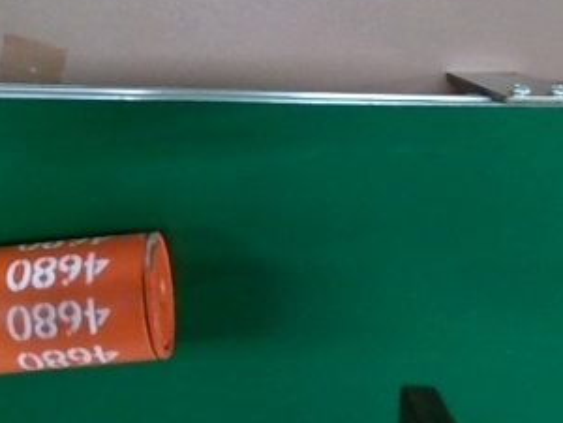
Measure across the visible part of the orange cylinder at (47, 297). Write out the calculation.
Actual span ≈ 4.4 cm
Endpoints: (43, 243), (54, 369)
Apparent span = √((54 - 43)² + (369 - 243)²) = 126 px
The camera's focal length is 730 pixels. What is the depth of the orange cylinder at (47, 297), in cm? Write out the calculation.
Distance = focal length · actual span / apparent span = 730 · 4.4 / 126 = 25.5 cm
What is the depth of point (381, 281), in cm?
28.1
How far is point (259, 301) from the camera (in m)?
0.282
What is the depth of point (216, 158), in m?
0.269
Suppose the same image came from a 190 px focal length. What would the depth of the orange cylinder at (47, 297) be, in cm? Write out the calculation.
Distance = focal length · actual span / apparent span = 190 · 4.4 / 126 = 6.6 cm
